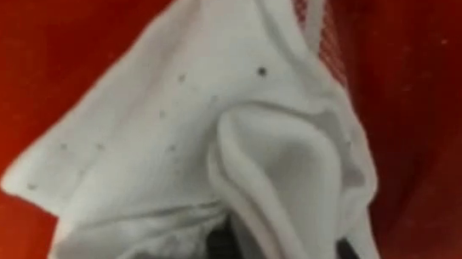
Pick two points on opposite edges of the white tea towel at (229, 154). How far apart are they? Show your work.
Real size ≈ 8.9 cm
Endpoints: (15, 161), (368, 151)
Size in pixels = √((368 − 15)² + (161 − 151)²) = 353 px
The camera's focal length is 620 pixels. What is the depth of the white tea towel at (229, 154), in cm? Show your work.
Distance from the camera = focal length × real size / size in pixels = 620 × 8.9 / 353 = 15.6 cm
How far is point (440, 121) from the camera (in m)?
0.166
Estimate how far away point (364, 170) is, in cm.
15.0
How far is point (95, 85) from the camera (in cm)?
15.5
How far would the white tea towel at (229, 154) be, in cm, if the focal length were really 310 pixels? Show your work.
Distance from the camera = focal length × real size / size in pixels = 310 × 8.9 / 353 = 7.8 cm
